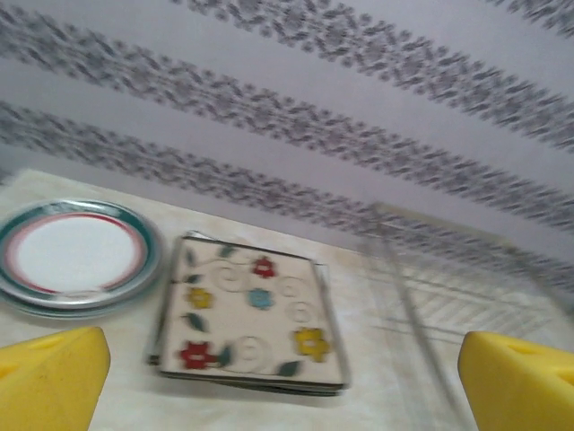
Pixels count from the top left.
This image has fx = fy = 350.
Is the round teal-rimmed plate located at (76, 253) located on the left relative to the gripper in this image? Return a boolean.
true

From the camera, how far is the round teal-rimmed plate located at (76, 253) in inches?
about 16.8 inches

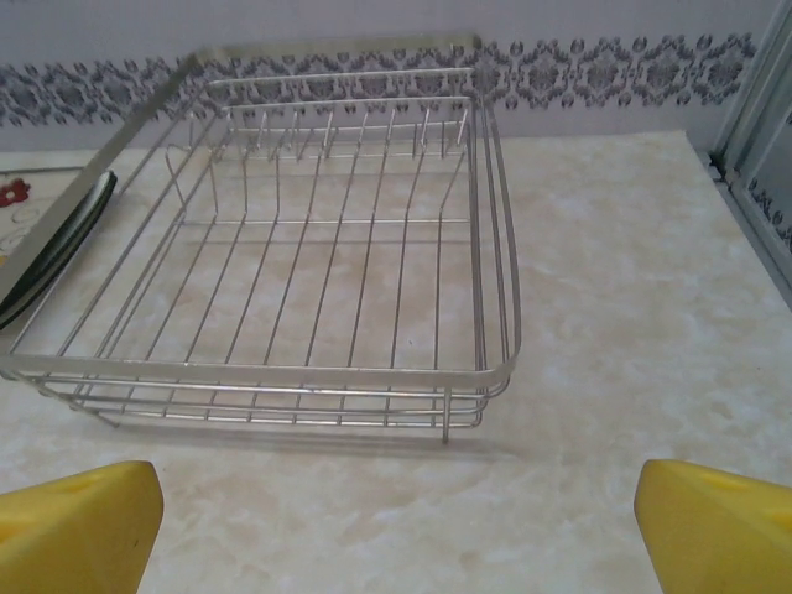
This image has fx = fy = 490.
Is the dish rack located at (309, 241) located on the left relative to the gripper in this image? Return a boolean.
true

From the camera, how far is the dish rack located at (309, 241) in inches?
about 18.3 inches

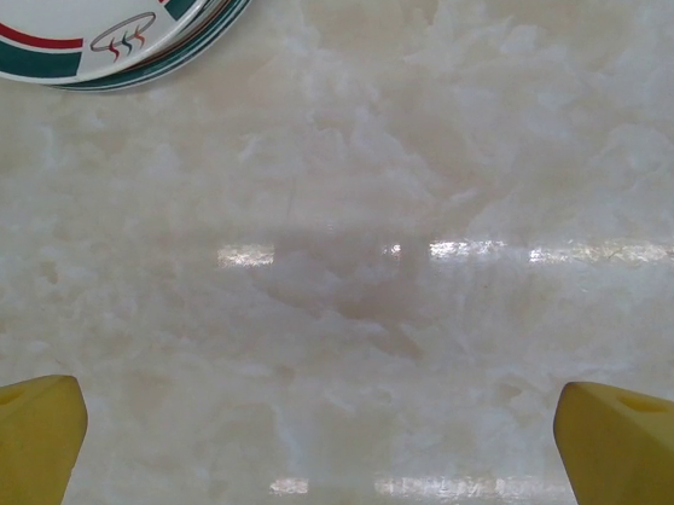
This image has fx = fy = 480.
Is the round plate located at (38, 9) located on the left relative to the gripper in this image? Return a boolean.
true

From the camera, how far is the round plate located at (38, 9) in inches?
about 9.2 inches

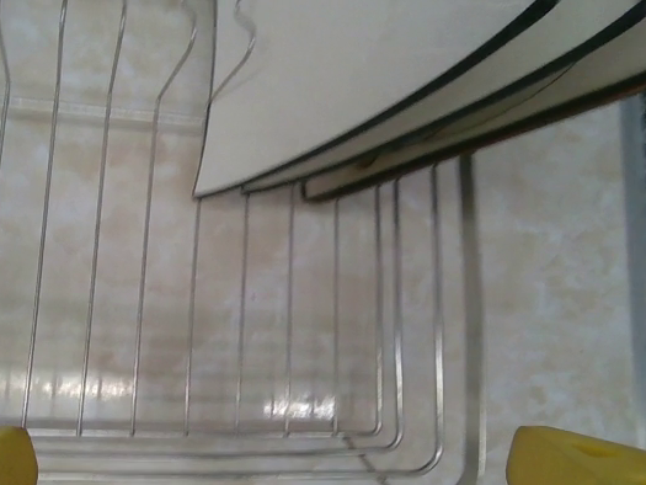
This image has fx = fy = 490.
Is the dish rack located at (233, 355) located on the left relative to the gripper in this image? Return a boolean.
true

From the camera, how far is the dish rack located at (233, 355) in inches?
about 12.5 inches

